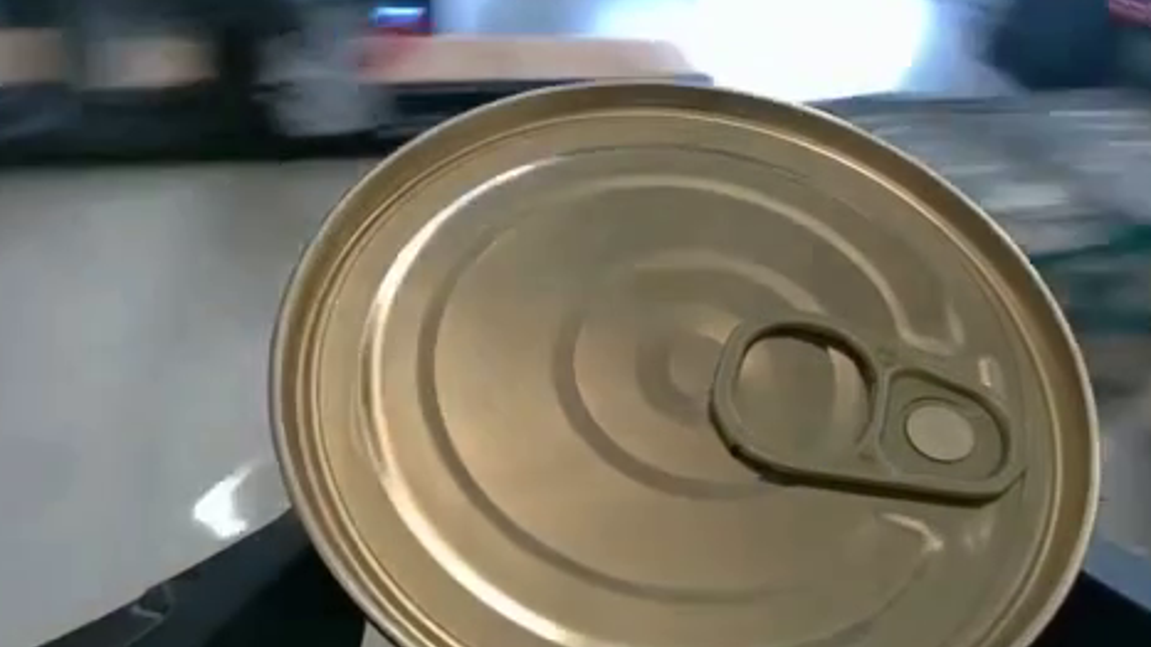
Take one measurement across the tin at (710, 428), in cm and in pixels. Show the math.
Real span ≈ 8.6 cm
Edge pixels: (275, 428), (1095, 428)
Apparent span = 1095 − 275 = 820 px
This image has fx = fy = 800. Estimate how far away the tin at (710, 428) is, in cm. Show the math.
Depth = focal length × real span ÷ apparent span = 800 × 8.6 ÷ 820 = 8.4 cm
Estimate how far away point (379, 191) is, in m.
0.09
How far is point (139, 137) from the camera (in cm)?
51.6
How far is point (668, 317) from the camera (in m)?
0.09
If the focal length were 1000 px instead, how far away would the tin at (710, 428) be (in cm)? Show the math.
Depth = focal length × real span ÷ apparent span = 1000 × 8.6 ÷ 820 = 10.5 cm
